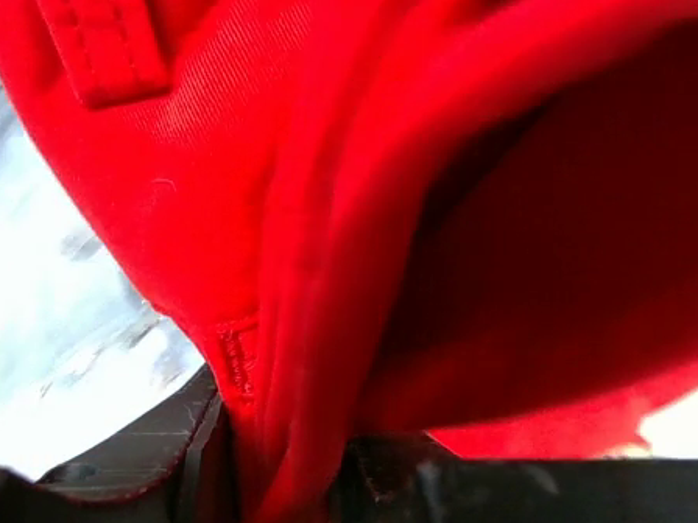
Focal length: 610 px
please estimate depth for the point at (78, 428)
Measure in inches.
15.4 inches

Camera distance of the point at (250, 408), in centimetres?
9.6 centimetres

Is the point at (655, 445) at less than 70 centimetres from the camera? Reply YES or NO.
YES

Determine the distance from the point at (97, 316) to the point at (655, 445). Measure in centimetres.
35.3 centimetres

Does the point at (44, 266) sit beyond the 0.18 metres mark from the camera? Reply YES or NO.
YES

